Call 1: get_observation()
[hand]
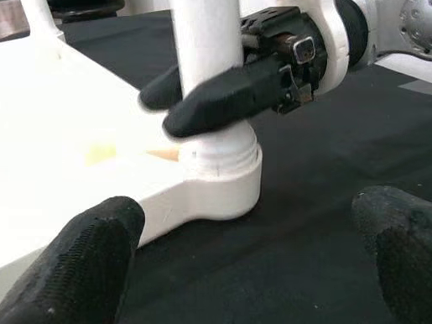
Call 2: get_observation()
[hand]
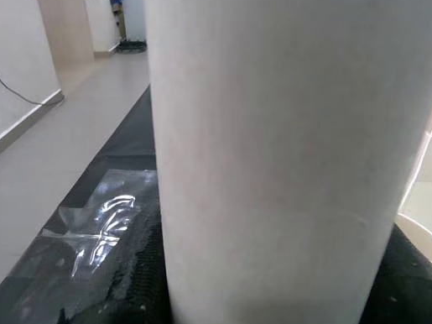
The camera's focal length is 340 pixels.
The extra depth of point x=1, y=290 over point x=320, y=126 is 6.3 in.
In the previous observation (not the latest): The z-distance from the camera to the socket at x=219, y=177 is 8.8 in.
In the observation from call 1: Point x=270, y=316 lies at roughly 7.6 in from the camera.
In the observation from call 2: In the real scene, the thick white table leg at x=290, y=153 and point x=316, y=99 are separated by 0.3 in, point to point.
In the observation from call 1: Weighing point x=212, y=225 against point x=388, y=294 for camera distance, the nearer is point x=388, y=294.
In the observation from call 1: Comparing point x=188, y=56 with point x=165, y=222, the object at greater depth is point x=165, y=222.
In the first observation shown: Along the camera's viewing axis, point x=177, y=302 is 8.1 in out.
